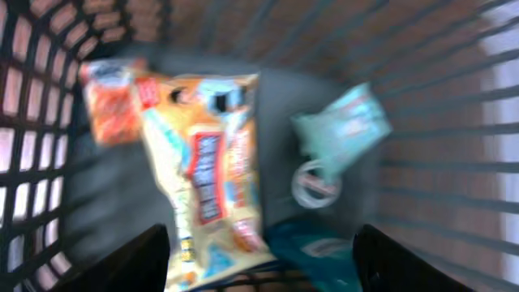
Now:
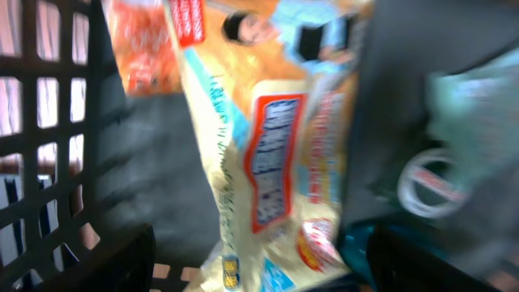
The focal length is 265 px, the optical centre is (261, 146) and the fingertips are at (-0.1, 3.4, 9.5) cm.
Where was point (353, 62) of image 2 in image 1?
[250, 112]
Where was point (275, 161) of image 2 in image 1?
[210, 177]
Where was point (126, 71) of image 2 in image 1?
[100, 128]
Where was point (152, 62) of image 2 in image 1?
[119, 120]
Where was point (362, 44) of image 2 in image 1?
[253, 101]
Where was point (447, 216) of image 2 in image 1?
[331, 204]
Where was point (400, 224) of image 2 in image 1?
[305, 218]
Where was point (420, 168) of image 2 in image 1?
[303, 175]
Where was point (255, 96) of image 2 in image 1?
[192, 133]
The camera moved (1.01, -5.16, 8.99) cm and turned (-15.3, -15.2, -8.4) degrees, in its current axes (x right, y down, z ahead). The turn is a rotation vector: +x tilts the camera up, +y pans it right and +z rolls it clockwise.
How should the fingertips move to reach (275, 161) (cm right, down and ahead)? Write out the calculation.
Match in image 1: (210, 177)
Lens distortion: small
Corrected for the turn = (210, 177) rotated by (15.3, 15.2, 8.4) degrees = (282, 103)
Disparity in y = 103 - 161 = -58 px
Pixels from centre = 103 - 146 = -43 px
Depth = (focal length * move down - pixels from centre * move ahead) / disparity = (265 * (-5.16) - (-43) * 8.99) / (-58) = (-1367.4 - (-386.57)) / (-58) = -980.83 / (-58) = 16.9 cm
Right of the camera = (x - centre x) * depth / focal length = (275 - 261) * 16.9 / 265 = 0.9 cm
Down from the camera = (y - centre y) * depth / focal length = (161 - 146) * 16.9 / 265 = 1.0 cm
From the fingertips = (right, down, depth) - fingertips = (0.9, 1.0, 16.9) - (-0.1, 3.4, 9.5) = (1.0, -2.4, 7.4) cm
Between the fingers? no
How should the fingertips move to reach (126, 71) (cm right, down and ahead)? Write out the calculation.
Match in image 1: (100, 128)
Lens distortion: small
Corrected for the turn = (100, 128) rotated by (15.3, 15.2, 8.4) degrees = (187, 42)
Disparity in x = 187 - 126 = 61 px
Pixels from centre = 187 - 261 = -74 px
Depth = (focal length * move right - pixels from centre * move ahead) / disparity = (265 * 1.01 - (-74) * 8.99) / 61 = (267.65 - (-665.26)) / 61 = 932.91 / 61 = 15.3 cm
Right of the camera = (x - centre x) * depth / focal length = (126 - 261) * 15.3 / 265 = -7.8 cm
Down from the camera = (y - centre y) * depth / focal length = (71 - 146) * 15.3 / 265 = -4.3 cm
From the fingertips = (right, down, depth) - fingertips = (-7.8, -4.3, 15.3) - (-0.1, 3.4, 9.5) = (-7.7, -7.7, 5.8) cm
Between the fingers? no
